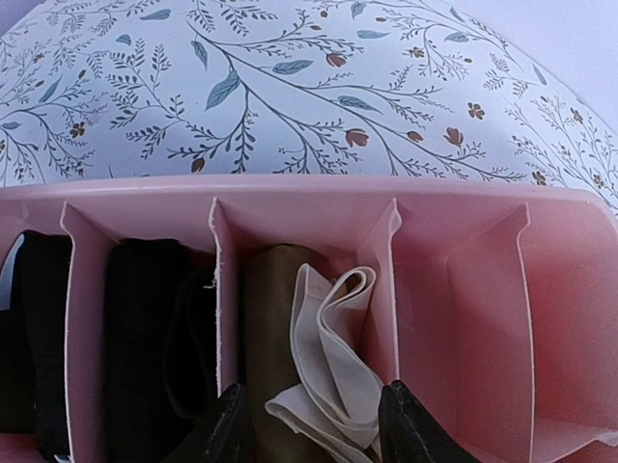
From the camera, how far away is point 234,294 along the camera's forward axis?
0.122 m

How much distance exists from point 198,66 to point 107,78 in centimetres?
7.8

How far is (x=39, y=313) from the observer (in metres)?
0.103

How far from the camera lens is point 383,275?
0.114m

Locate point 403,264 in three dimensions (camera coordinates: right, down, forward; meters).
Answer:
(0.051, 0.020, 0.175)

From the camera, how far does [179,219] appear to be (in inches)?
4.52

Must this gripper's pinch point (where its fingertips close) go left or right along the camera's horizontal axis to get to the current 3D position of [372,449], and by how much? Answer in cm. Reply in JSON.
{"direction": "right", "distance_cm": 2.2}

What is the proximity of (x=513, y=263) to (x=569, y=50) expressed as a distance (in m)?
0.289

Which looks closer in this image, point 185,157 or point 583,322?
point 583,322

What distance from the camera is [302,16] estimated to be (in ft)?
0.799

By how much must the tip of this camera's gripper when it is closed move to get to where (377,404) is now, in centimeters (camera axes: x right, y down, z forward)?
(2.2, 1.0, 1.0)

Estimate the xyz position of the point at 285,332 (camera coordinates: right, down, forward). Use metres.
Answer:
(-0.010, 0.040, 0.122)

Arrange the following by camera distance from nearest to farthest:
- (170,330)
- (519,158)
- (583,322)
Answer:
1. (170,330)
2. (583,322)
3. (519,158)

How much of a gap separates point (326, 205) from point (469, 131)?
171 millimetres

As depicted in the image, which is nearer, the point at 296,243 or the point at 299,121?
the point at 296,243

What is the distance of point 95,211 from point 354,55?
0.215 m

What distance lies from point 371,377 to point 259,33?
0.254 metres

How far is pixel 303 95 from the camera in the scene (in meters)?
0.214

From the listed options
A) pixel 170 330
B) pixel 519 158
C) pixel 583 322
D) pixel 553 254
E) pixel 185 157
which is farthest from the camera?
pixel 519 158

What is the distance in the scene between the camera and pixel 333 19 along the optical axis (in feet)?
0.805

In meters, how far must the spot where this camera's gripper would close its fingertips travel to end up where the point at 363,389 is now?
0.022

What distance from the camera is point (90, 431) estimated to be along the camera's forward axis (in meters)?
0.090

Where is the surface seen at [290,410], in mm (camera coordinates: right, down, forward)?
(-8, 67, 108)

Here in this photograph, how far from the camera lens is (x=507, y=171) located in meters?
0.212

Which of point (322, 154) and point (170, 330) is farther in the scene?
point (322, 154)

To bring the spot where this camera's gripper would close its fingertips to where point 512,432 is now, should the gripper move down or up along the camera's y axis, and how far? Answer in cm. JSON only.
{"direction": "down", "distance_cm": 3.5}

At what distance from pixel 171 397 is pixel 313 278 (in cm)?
6.9
